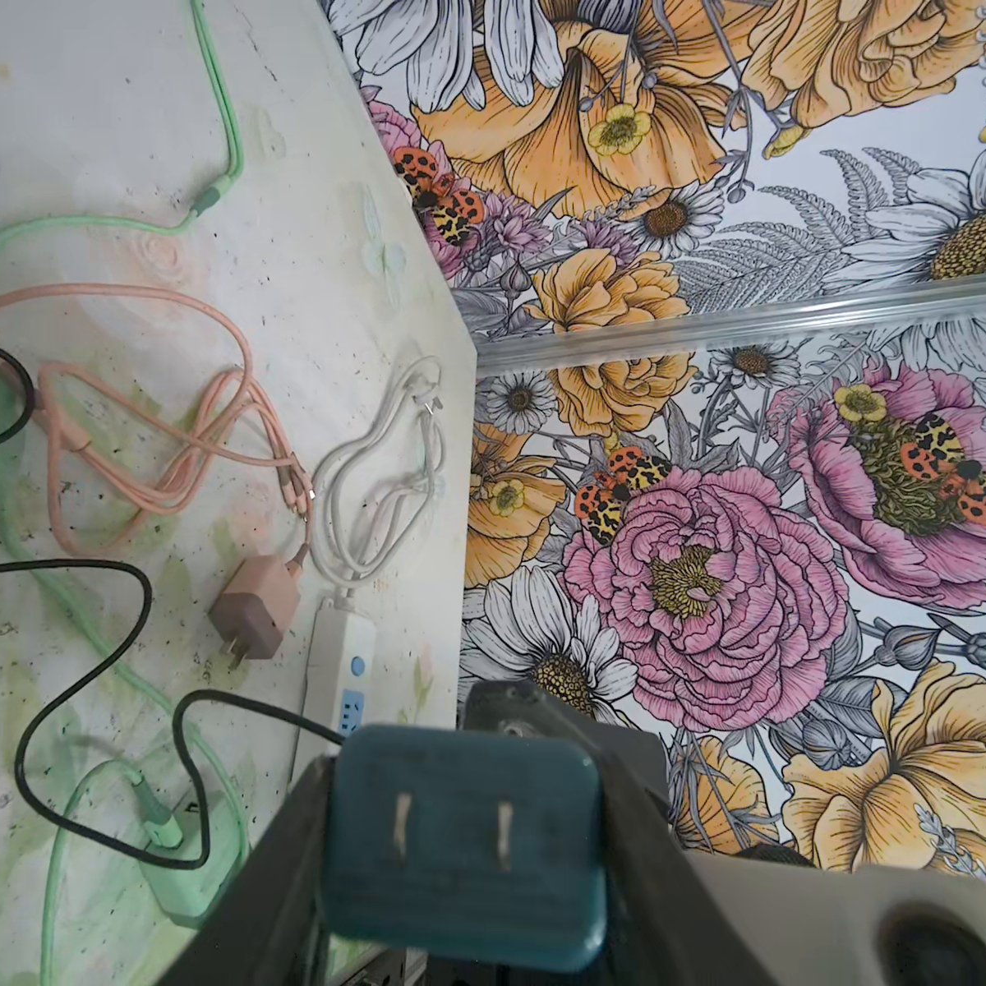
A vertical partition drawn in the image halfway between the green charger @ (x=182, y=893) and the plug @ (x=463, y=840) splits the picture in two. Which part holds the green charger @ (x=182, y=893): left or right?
left
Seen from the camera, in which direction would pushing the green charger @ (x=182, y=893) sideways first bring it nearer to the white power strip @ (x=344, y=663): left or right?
right
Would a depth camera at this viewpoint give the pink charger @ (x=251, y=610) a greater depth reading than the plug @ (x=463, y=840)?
yes
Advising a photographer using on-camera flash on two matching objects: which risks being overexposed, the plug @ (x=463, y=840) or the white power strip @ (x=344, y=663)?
the plug
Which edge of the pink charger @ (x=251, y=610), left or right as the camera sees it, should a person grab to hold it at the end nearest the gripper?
right
